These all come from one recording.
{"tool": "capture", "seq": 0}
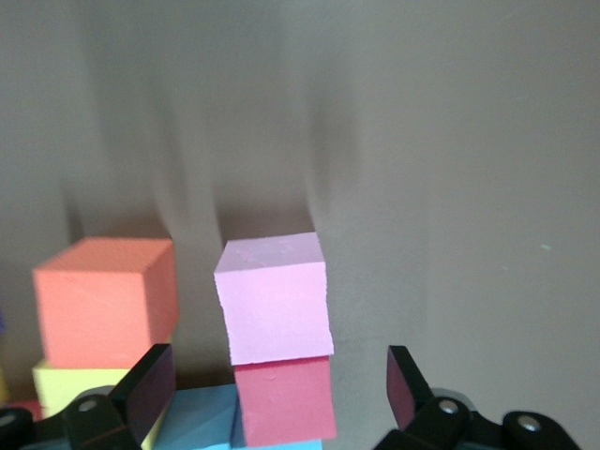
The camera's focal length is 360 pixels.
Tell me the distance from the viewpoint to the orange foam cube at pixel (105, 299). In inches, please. 7.9
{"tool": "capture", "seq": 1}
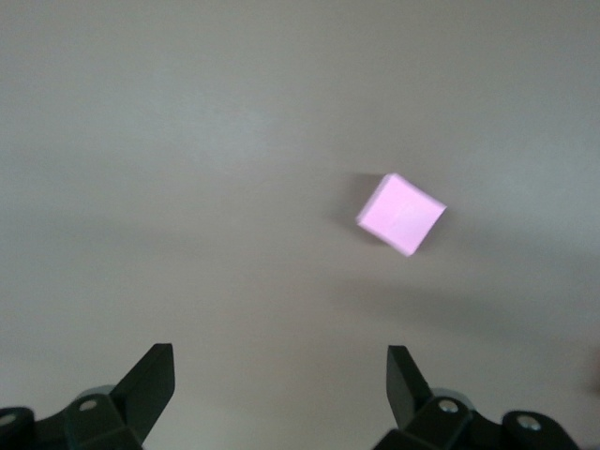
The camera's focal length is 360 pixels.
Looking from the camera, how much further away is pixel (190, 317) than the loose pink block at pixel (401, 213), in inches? 4.2
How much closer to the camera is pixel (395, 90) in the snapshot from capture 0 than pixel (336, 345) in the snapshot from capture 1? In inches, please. 8.9
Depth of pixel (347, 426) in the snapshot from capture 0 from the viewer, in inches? 12.1
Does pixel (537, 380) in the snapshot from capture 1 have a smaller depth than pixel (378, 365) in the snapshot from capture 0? No
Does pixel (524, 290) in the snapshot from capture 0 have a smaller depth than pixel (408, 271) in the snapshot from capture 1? Yes
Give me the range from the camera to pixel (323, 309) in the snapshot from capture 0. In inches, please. 8.1
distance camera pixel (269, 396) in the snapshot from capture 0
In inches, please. 8.6
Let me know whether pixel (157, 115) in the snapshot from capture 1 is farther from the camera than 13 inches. Yes
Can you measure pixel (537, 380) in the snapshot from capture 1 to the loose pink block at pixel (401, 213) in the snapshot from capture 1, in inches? 11.1
